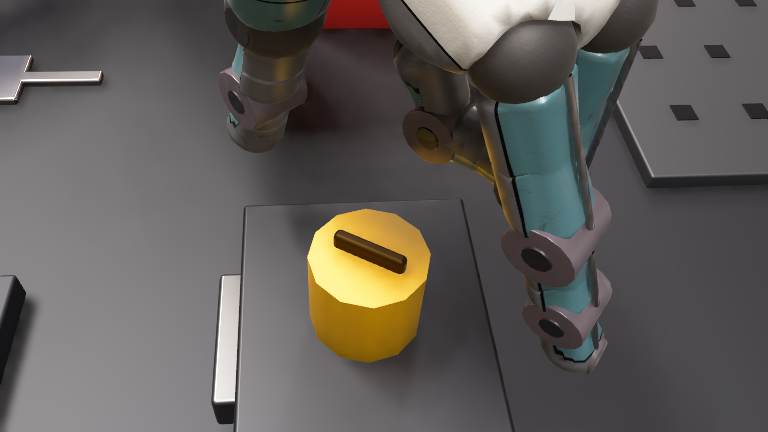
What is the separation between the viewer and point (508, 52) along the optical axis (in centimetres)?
13.6

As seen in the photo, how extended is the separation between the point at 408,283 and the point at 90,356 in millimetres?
202

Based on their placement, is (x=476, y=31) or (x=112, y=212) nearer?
(x=476, y=31)

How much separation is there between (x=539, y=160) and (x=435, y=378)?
0.413ft

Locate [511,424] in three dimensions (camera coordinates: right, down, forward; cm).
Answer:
(4.6, 7.5, 24.6)

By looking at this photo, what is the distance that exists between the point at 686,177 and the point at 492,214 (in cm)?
13.2

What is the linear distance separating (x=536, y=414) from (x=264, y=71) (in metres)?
0.225

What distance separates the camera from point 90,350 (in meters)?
0.354

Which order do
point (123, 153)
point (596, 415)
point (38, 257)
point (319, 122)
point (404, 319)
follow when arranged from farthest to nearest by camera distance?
point (319, 122) → point (123, 153) → point (38, 257) → point (596, 415) → point (404, 319)

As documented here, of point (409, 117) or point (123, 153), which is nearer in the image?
point (409, 117)

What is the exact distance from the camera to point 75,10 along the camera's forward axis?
0.543 meters

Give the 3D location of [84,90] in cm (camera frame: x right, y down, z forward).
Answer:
(-21.1, -8.8, 48.3)

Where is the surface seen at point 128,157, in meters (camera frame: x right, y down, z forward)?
(-0.165, -0.038, 0.443)

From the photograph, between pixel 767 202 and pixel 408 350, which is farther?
pixel 767 202

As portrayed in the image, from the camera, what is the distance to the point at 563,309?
0.628 ft

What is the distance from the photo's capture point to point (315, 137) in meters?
0.466

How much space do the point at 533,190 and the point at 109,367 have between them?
0.881ft

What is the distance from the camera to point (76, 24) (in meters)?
0.531

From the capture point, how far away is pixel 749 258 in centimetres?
41.9

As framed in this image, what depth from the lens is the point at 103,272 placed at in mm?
385

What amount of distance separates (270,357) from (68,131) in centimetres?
28.1

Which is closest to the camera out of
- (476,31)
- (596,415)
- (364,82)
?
(476,31)

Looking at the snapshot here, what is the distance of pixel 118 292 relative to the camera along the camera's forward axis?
1.238 feet
